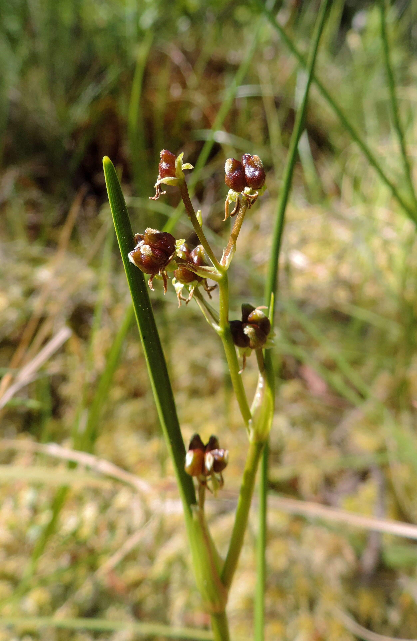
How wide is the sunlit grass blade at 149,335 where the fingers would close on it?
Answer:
Just about 0.3 cm.
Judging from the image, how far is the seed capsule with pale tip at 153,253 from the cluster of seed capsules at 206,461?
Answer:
That's roughly 4.1 cm.
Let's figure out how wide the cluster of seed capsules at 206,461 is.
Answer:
Approximately 0.9 cm.
